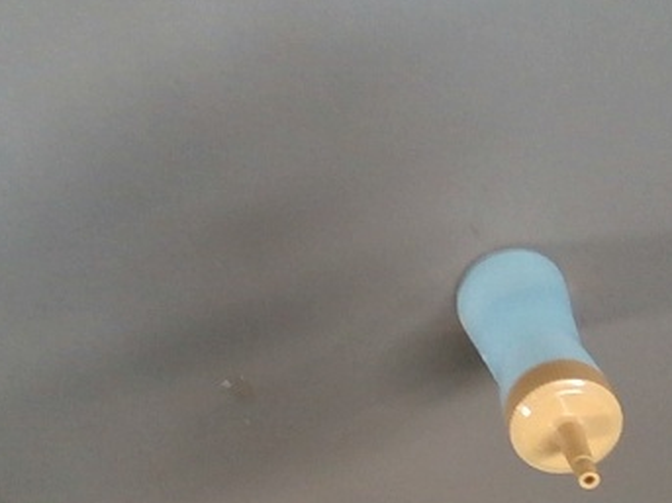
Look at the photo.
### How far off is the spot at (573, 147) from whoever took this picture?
46.1 centimeters

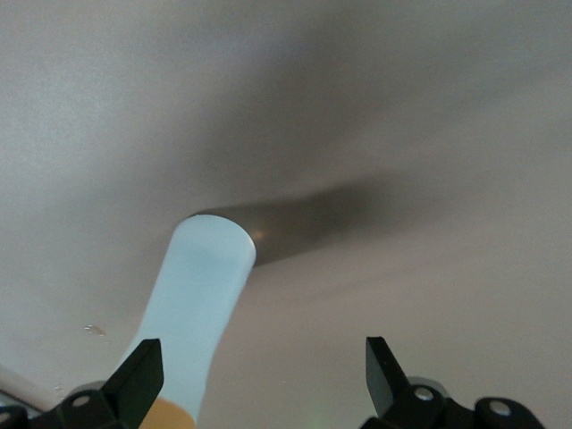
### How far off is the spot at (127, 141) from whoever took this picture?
24.5 centimeters

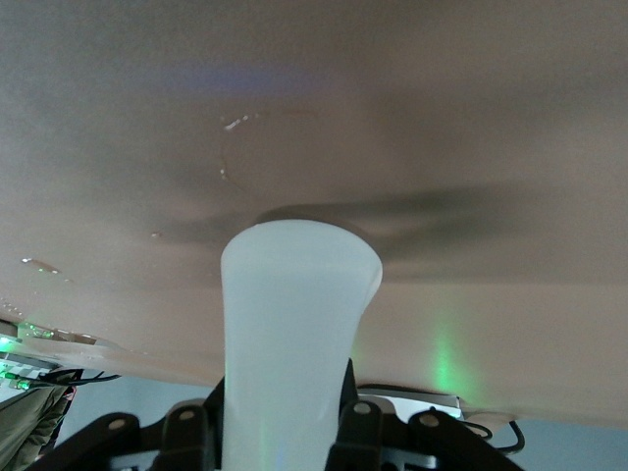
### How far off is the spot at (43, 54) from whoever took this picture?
9.5 centimeters

